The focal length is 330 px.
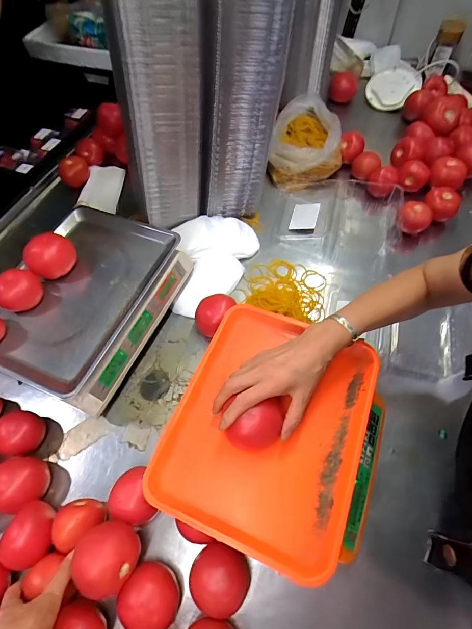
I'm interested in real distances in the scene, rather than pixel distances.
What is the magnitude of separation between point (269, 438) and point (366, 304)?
22.2 centimetres

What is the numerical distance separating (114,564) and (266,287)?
0.504 meters

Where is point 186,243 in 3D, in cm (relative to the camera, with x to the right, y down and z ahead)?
(-10.5, -14.9, 70.3)

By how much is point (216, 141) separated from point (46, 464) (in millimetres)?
616

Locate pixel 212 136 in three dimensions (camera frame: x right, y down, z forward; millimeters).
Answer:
(-43, -321, 600)

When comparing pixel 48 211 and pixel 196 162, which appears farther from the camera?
pixel 48 211

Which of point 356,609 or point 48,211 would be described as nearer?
point 356,609

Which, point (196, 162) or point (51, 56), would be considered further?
point (51, 56)

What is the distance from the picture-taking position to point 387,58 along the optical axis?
1.074m

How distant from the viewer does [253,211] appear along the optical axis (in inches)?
30.91

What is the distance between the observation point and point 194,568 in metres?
0.424

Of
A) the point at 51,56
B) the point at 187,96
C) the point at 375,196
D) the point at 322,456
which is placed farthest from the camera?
the point at 51,56

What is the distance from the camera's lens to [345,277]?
67.7 centimetres

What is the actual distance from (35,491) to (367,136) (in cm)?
118.1

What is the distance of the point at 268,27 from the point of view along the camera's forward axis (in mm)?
514

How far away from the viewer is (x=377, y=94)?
3.240ft

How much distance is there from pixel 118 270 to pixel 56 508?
385 millimetres

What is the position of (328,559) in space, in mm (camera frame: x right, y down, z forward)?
(98, 261, 354)

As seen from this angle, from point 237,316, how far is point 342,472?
0.252 meters

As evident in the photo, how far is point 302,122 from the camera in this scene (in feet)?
2.932

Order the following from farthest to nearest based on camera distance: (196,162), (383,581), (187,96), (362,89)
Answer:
(362,89) > (196,162) > (187,96) > (383,581)

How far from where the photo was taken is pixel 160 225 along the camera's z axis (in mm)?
717

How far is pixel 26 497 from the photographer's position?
1.536ft
